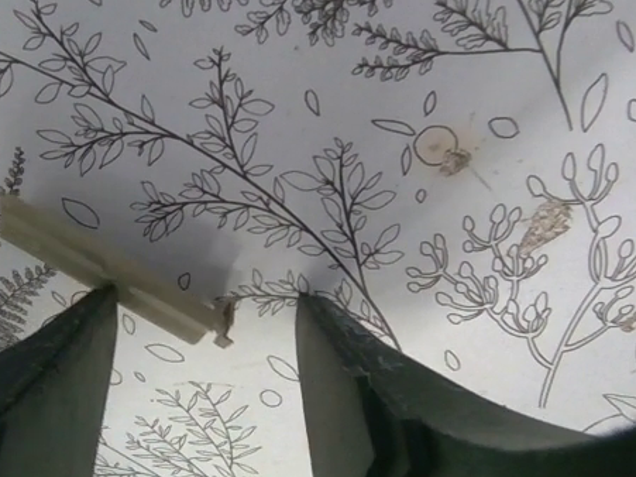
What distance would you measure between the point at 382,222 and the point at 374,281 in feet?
0.053

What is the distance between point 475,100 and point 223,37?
2.09 inches

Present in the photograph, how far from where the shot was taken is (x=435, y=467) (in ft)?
0.218

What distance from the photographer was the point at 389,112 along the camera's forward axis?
0.427ft

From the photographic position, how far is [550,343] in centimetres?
16.0

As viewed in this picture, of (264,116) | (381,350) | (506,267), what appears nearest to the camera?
(381,350)

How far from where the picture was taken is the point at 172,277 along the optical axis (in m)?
0.148

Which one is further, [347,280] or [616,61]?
[347,280]

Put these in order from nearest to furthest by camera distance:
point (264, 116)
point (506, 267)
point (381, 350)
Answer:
1. point (381, 350)
2. point (264, 116)
3. point (506, 267)

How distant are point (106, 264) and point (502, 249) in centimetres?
9.2

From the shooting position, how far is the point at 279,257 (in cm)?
14.6

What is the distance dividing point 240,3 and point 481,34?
4.7 centimetres

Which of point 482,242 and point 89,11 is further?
point 482,242

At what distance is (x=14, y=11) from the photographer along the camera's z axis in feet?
0.381

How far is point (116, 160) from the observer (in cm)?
13.3

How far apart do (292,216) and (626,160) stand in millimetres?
71

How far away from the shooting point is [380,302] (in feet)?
0.503

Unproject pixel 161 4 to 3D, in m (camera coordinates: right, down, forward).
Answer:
(-0.031, -0.047, 0.117)

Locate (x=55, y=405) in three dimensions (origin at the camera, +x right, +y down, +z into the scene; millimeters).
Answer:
(-41, 27, 91)

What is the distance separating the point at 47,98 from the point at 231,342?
7.6 cm

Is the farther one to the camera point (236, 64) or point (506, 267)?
point (506, 267)

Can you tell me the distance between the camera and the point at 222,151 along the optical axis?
0.133 metres

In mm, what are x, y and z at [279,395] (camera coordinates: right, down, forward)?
(-11, 43, 168)
